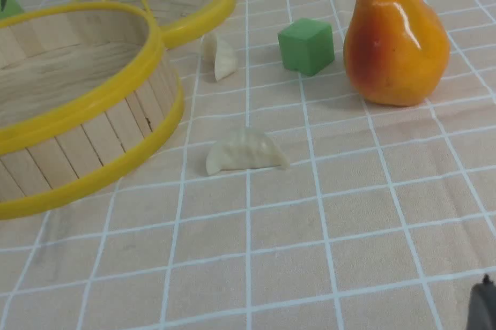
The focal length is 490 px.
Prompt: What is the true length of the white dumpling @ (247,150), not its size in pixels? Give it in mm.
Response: 54 mm

